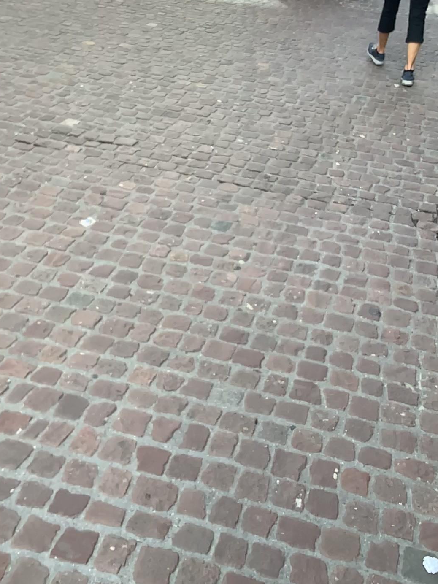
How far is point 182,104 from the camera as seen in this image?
4.38 metres

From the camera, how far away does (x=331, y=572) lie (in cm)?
165

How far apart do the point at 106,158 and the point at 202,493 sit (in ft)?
7.26

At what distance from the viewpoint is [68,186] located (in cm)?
326

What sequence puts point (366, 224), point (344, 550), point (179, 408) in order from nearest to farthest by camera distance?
point (344, 550) → point (179, 408) → point (366, 224)

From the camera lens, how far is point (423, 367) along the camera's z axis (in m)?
2.34

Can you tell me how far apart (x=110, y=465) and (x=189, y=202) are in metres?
1.63

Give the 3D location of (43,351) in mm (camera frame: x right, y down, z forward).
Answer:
(-578, 196, 2248)

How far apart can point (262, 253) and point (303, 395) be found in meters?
0.88

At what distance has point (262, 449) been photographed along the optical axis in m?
1.97

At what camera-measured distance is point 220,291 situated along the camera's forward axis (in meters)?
2.62

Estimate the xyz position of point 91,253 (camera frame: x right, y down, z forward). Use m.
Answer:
(-0.52, -0.16, 2.78)

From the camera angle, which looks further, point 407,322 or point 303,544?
point 407,322

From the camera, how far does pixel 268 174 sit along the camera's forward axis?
11.7 feet

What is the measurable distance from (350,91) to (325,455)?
140 inches

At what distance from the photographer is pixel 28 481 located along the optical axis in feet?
5.92

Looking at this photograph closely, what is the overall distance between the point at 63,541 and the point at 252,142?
275 cm

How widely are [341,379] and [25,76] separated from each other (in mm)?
3455

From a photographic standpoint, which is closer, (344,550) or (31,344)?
(344,550)

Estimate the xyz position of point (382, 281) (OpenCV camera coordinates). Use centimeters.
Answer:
(67, -4, 277)

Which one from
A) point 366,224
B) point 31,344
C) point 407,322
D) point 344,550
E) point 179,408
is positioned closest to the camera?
point 344,550

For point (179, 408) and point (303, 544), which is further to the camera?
point (179, 408)

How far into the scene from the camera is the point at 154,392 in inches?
83.8
